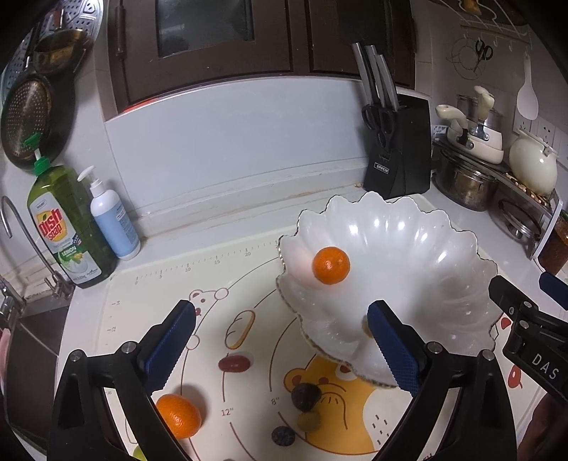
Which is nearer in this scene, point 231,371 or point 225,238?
point 231,371

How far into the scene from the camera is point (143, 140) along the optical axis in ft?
0.974

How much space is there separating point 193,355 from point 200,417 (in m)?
0.080

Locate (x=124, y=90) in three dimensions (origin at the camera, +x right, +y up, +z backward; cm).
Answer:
(-30.6, 29.3, -26.4)

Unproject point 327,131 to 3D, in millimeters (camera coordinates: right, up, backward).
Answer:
(97, 231, -411)

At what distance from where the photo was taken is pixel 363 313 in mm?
238

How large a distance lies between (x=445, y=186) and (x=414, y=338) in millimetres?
562

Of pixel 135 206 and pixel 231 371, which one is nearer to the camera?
pixel 231 371

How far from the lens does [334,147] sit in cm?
43.9

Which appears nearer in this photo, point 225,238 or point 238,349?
point 238,349

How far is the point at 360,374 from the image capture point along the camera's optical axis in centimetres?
13.5

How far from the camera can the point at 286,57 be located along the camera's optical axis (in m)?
0.338

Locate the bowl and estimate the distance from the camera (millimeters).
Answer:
[419, 227], 295 millimeters

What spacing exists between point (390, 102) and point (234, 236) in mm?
372

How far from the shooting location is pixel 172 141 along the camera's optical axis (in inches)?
12.65

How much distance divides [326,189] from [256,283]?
0.290 metres

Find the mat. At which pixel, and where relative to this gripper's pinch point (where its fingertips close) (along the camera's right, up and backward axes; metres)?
[149, 312], offset (-0.189, -0.068, -0.128)

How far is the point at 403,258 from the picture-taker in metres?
0.294

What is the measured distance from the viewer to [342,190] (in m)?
0.479
